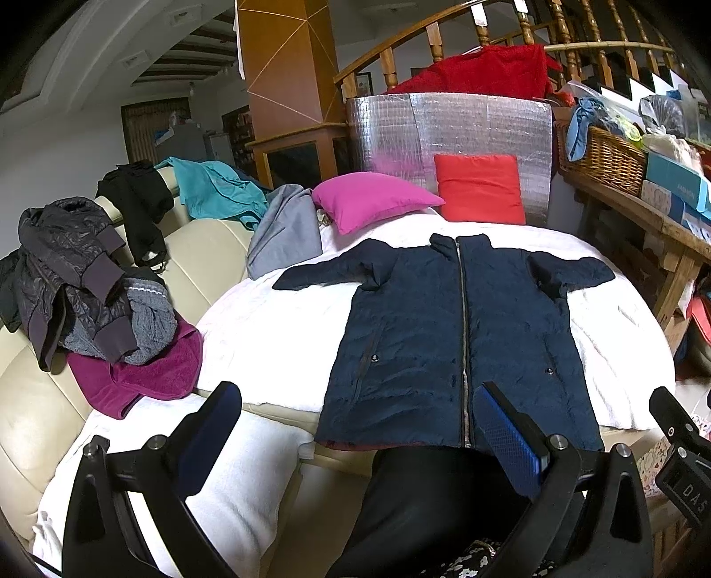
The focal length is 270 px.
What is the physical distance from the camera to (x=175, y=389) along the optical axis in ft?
1.536

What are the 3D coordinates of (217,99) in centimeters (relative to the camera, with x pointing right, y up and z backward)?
(-251.6, 376.3, -344.2)

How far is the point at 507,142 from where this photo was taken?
0.982 meters

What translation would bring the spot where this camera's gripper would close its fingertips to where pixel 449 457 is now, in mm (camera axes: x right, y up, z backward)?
(114, -151, -153)

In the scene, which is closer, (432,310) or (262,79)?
(432,310)

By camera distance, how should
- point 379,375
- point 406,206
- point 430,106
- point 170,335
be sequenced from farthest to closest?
point 430,106 → point 406,206 → point 170,335 → point 379,375

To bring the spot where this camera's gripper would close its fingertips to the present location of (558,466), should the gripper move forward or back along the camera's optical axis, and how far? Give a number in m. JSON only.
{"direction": "back", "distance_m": 0.080}

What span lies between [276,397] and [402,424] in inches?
10.05

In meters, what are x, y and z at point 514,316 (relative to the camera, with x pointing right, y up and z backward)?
(0.312, -0.022, -0.474)

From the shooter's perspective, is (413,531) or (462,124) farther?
(462,124)

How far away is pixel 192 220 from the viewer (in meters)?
0.784

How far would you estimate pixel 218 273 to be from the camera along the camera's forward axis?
29.27 inches

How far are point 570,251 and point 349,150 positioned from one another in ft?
3.690

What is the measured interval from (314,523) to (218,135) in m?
5.239

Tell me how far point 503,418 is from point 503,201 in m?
1.203

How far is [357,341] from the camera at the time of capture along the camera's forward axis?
19.50 inches

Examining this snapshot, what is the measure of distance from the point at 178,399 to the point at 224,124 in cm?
515.4

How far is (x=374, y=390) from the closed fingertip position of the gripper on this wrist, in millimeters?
288

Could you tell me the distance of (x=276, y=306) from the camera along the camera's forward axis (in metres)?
0.657

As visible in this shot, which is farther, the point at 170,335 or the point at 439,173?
the point at 439,173

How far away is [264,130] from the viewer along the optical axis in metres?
1.067

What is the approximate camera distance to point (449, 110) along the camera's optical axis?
98.4 cm

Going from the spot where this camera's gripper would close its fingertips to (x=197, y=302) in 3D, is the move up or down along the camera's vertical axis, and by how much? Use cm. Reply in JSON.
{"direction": "up", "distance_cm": 4.3}

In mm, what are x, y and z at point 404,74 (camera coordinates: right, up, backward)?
(731, 3506, -2984)

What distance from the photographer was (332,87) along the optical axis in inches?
41.13

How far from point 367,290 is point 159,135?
15.579 feet

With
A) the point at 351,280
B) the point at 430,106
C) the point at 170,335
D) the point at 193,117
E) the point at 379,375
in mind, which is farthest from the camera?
the point at 193,117
